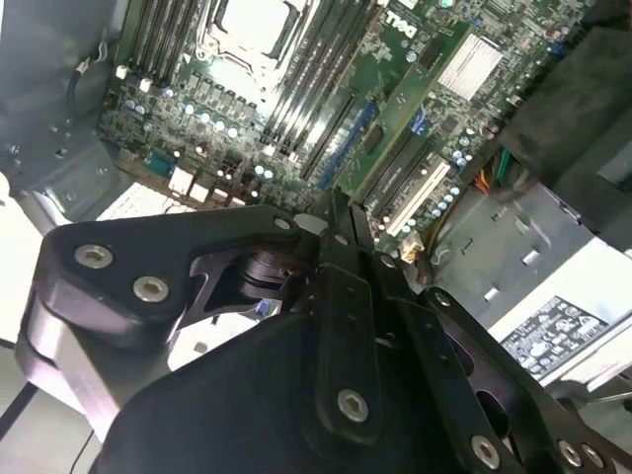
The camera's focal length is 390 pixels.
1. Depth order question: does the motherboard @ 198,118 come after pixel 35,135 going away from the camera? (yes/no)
yes
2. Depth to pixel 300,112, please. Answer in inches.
approximately 13.3 inches
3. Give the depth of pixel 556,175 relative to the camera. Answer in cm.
approximately 24.5 centimeters
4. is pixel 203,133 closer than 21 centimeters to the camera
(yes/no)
no
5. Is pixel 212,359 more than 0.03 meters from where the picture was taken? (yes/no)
yes
